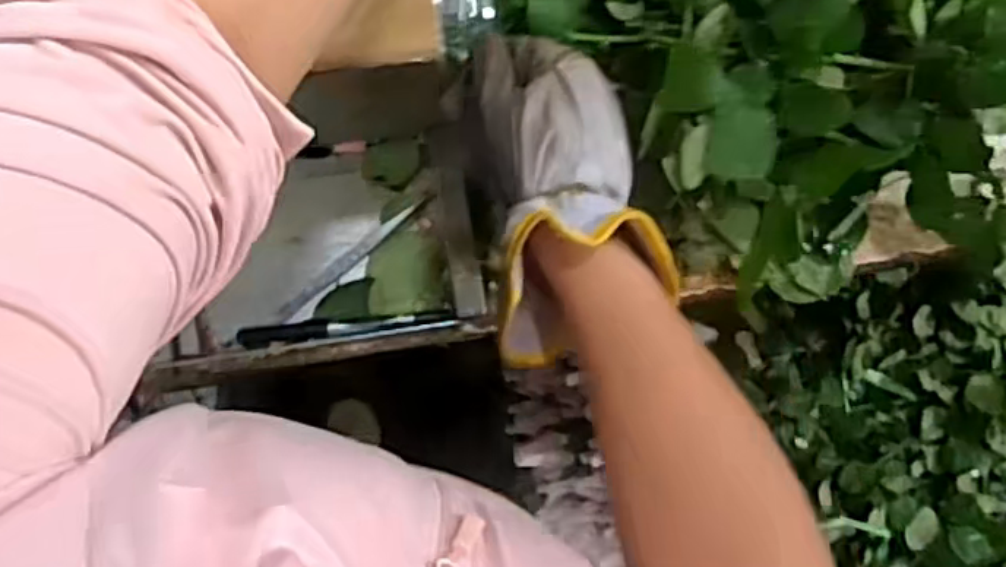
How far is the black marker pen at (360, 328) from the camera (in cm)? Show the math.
Edge pixels: (235, 340), (454, 312)
Actual size across the view ≈ 15.0 cm
Apparent size = √((454 - 235)² + (340 - 312)²) = 221 px
Focal length ≈ 870 px
Depth = focal length · actual size / apparent size = 870 · 15.0 / 221 = 59.0 cm
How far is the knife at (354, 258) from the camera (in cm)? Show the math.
Edge pixels: (278, 321), (423, 195)
Actual size across the view ≈ 13.1 cm
Apparent size = √((423 - 278)² + (321 - 195)²) = 192 px
Depth = focal length · actual size / apparent size = 870 · 13.1 / 192 = 59.4 cm
